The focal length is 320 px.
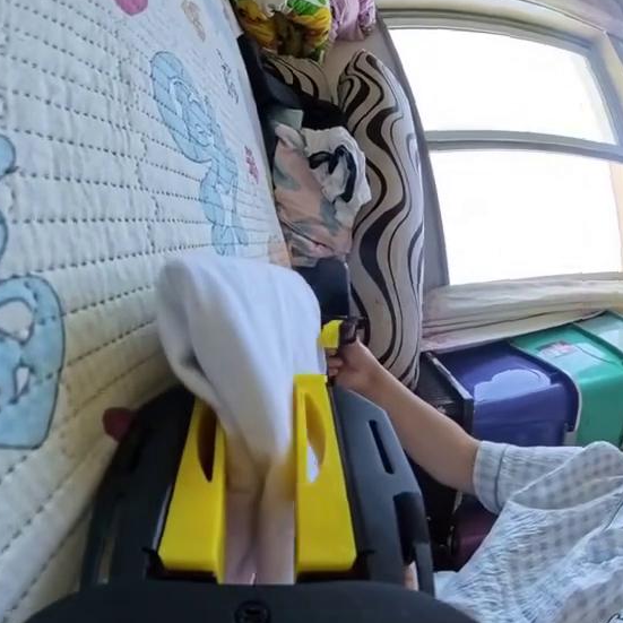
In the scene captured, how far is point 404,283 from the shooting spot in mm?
941

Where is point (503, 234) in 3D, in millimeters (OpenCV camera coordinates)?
(1269, -539, 1913)

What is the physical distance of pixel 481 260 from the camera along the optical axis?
1.93 meters

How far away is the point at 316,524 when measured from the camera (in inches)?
2.43

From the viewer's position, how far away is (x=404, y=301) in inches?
36.96

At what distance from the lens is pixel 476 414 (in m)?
0.98

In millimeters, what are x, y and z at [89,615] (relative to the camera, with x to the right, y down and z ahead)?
(-37, 52, 29)

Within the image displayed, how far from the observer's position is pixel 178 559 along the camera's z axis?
0.05 metres

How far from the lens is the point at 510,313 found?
1.51 m

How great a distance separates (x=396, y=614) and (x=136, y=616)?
0.05 m

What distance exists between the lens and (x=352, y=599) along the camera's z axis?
41 mm

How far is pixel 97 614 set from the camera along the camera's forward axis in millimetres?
30

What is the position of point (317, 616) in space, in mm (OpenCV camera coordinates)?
(3, 51, 38)
